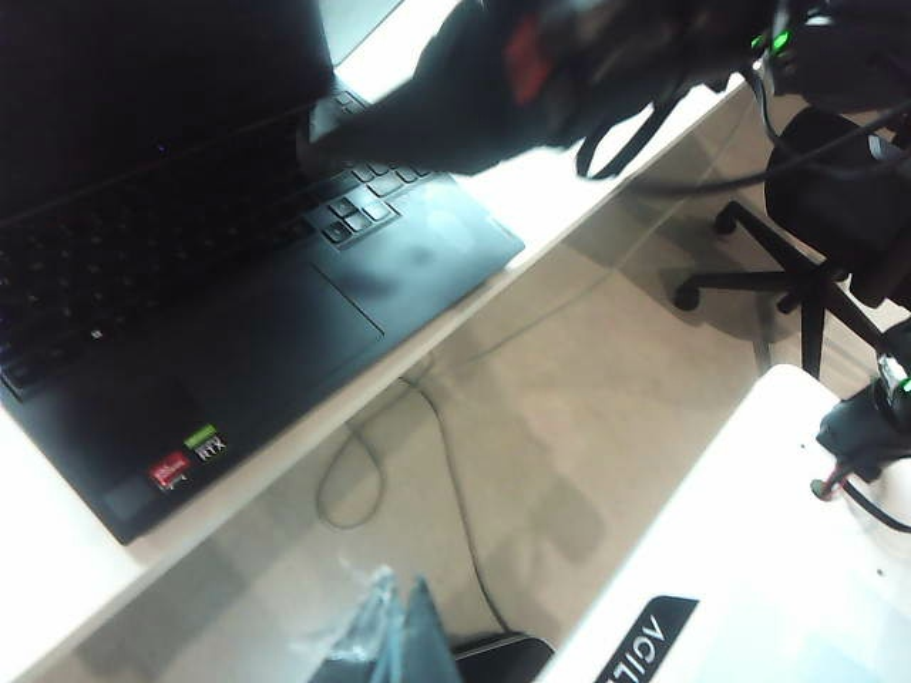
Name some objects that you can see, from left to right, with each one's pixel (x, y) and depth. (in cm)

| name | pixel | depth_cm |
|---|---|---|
| black laptop | [177, 293] | 40.7 |
| black office chair | [861, 232] | 135.6 |

